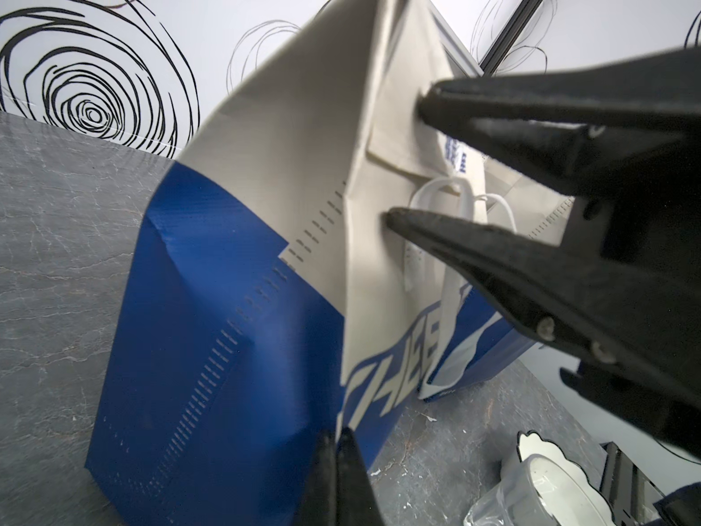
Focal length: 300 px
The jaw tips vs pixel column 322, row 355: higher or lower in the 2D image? lower
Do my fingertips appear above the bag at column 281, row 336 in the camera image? no
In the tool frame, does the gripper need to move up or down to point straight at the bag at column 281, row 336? up
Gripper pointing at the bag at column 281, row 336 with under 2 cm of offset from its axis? no
